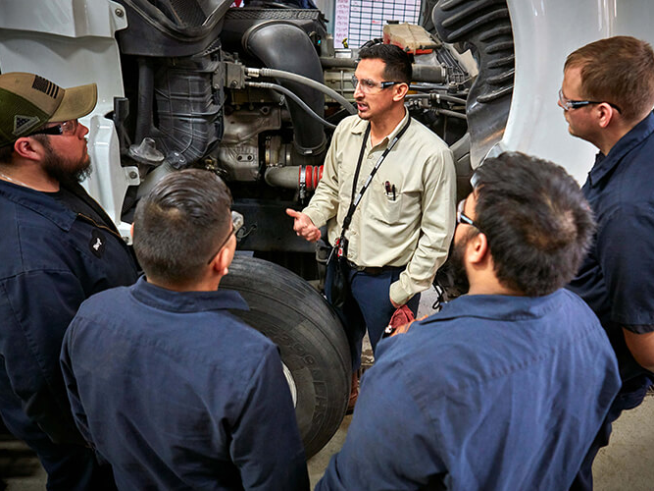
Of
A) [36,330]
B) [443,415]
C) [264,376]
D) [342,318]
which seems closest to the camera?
[443,415]

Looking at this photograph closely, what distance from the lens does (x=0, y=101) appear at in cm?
148

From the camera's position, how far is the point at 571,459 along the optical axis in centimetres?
106

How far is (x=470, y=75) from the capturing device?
3273mm

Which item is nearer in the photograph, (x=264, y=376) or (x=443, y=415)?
(x=443, y=415)

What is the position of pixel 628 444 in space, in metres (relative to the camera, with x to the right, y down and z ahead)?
(1.46, 0.96, 2.49)

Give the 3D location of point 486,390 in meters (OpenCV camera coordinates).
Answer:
(0.27, 0.24, 0.87)

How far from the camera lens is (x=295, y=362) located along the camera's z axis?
2.09 m

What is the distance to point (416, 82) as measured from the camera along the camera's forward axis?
10.1 feet

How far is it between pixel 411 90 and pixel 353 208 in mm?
1122

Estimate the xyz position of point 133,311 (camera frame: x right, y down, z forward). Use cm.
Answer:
(-39, 13, 108)

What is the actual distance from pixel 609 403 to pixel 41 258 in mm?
1397

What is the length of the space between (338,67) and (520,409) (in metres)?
2.70

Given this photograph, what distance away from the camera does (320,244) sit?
2.35 metres

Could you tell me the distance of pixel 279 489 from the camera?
1.14 meters

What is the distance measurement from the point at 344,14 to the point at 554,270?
7004 mm

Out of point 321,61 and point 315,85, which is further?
point 321,61

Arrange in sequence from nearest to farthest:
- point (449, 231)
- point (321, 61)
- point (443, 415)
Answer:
point (443, 415)
point (449, 231)
point (321, 61)

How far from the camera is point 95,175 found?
1993 mm

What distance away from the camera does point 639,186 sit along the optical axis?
4.24 ft

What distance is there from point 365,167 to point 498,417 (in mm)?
1353

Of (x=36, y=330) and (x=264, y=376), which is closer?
(x=264, y=376)

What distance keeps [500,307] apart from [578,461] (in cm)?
46
